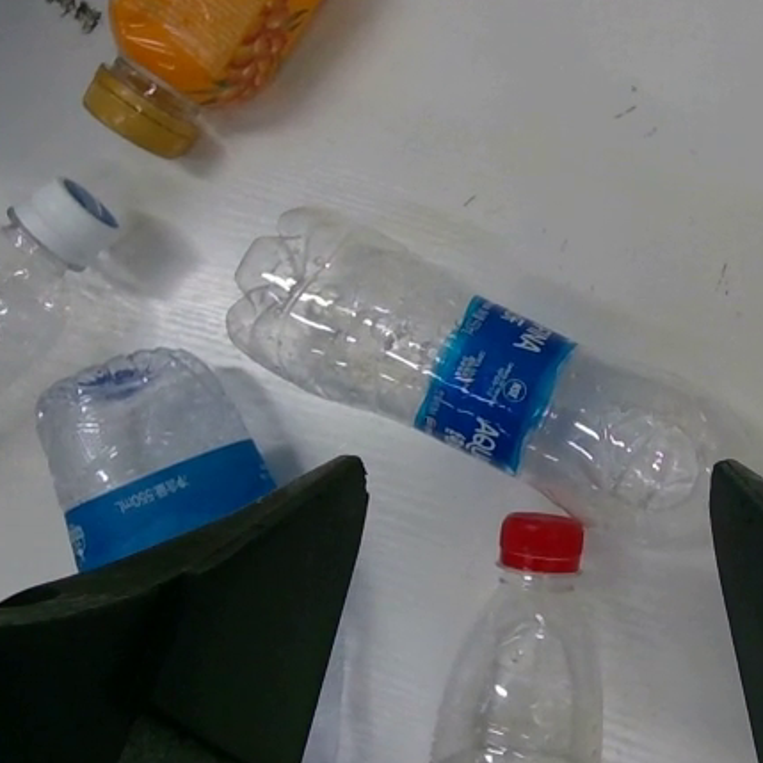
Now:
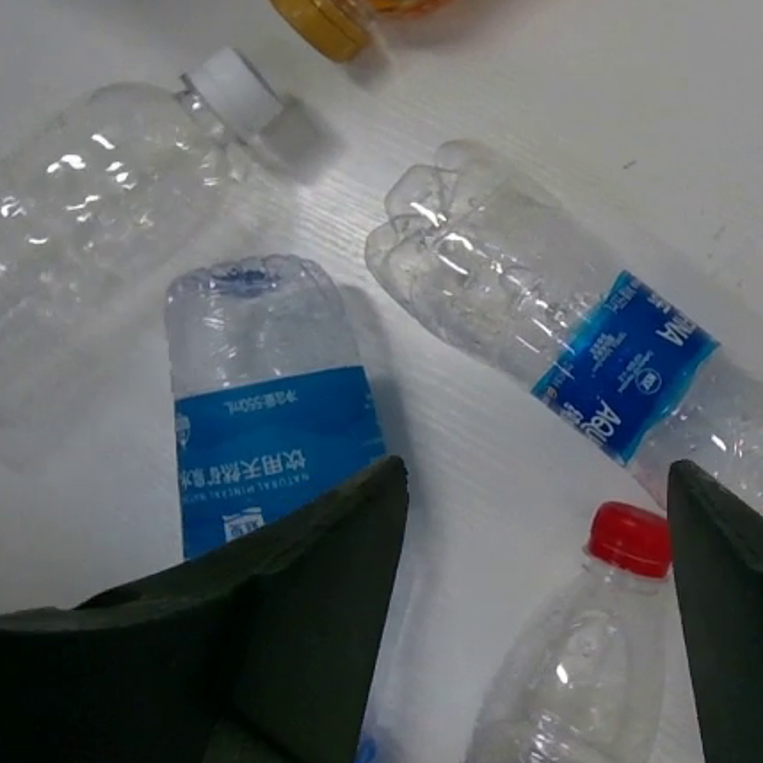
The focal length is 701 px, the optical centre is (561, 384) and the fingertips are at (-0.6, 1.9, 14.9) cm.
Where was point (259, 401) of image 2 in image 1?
[150, 493]
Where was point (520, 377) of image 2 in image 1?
[400, 415]
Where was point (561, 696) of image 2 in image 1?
[503, 708]
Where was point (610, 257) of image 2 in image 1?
[463, 286]
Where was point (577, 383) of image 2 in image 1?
[451, 407]
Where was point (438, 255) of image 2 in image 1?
[300, 318]
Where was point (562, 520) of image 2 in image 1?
[474, 542]
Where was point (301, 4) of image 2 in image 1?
[122, 111]
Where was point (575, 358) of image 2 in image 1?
[444, 384]
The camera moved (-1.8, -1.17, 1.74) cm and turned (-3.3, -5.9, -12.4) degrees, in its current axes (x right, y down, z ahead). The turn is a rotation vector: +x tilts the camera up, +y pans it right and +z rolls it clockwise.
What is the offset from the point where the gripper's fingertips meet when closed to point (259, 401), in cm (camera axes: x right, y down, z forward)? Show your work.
Match in image 1: (150, 493)
Lens distortion: small
Corrected for the turn = (150, 493) rotated by (3.3, 5.9, 12.4) degrees = (234, 370)
Disparity in y = 370 − 401 = -31 px
Pixels from centre = 370 − 384 = -14 px
Depth = (focal length × move down − pixels from centre × move ahead) / disparity = (701 × (-1.17) − (-14) × 1.74) / (-31) = (-820.17 − (-24.36)) / (-31) = -795.81 / (-31) = 25.7 cm
Right of the camera = (x − centre x) × depth / focal length = (259 − 561) × 25.7 / 701 = -11.1 cm
Down from the camera = (y − centre y) × depth / focal length = (401 − 384) × 25.7 / 701 = 0.6 cm
Offset = (right, down, depth) − fingertips = (-11.1, 0.6, 25.7) − (-0.6, 1.9, 14.9) = (-10.5, -1.3, 10.8) cm
Between the fingers? no
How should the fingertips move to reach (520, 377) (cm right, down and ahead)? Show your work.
Match in image 1: (400, 415)
Lens distortion: small
Corrected for the turn = (400, 415) rotated by (3.3, 5.9, 12.4) degrees = (475, 348)
Disparity in x = 475 − 520 = -45 px
Pixels from centre = 475 − 561 = -86 px
Depth = (focal length × move right − pixels from centre × move ahead) / disparity = (701 × (-1.8) − (-86) × 1.74) / (-45) = (-1261.8 − (-149.64)) / (-45) = -1112.16 / (-45) = 24.7 cm
Right of the camera = (x − centre x) × depth / focal length = (520 − 561) × 24.7 / 701 = -1.4 cm
Down from the camera = (y − centre y) × depth / focal length = (377 − 384) × 24.7 / 701 = -0.2 cm
Offset = (right, down, depth) − fingertips = (-1.4, -0.2, 24.7) − (-0.6, 1.9, 14.9) = (-0.8, -2.1, 9.8) cm
Between the fingers? no
